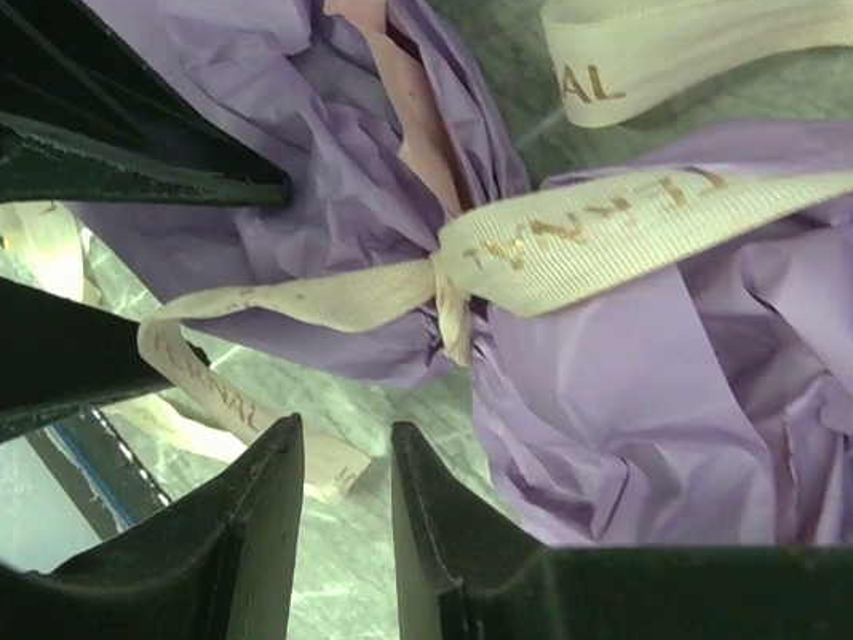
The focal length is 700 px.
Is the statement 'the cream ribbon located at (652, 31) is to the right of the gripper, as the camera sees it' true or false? true
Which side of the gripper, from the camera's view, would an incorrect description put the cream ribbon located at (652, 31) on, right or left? left
